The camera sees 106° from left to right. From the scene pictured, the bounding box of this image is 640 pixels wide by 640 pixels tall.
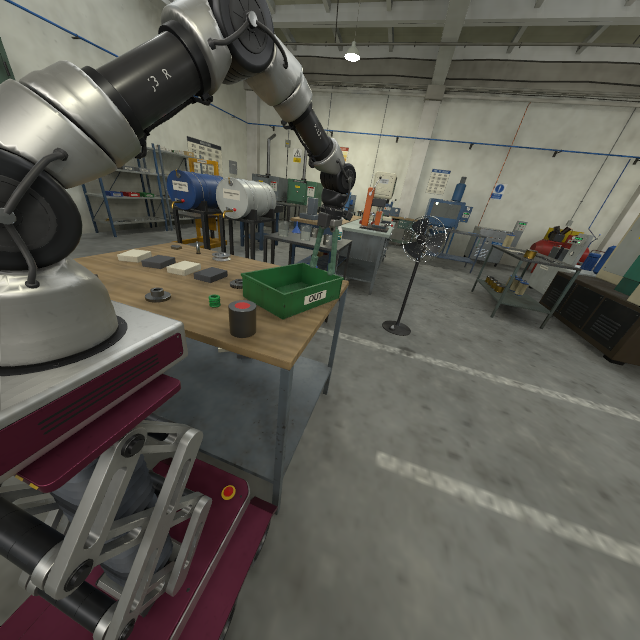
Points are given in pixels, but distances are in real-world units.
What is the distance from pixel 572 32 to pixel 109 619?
9.81 metres

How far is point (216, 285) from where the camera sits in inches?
41.09

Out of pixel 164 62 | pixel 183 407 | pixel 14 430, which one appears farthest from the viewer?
pixel 183 407

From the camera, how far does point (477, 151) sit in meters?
6.58

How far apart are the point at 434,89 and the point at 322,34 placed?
3245 millimetres

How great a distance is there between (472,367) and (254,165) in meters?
9.20

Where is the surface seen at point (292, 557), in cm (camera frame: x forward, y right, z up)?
(93.7, -10.8, -93.0)

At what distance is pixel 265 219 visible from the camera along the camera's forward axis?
112.23 inches

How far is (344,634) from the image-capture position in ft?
2.59

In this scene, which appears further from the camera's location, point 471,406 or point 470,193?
point 470,193

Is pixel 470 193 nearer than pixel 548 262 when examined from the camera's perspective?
No

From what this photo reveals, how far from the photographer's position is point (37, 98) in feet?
0.79

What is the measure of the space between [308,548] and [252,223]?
267.5cm

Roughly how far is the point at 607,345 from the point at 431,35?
7666mm

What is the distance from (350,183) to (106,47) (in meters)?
6.79

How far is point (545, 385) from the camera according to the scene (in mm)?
2148

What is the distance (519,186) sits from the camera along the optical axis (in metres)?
6.62

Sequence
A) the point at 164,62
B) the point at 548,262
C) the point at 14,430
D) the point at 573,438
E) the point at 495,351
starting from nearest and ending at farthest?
the point at 14,430, the point at 164,62, the point at 573,438, the point at 495,351, the point at 548,262

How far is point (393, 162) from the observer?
7255 mm

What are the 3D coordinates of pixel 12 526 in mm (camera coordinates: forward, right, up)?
(358, -460, -309)

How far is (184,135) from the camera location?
5.93 m

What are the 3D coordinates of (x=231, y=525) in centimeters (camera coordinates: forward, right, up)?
(79.7, -29.5, -68.4)

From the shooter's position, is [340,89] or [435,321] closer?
[435,321]
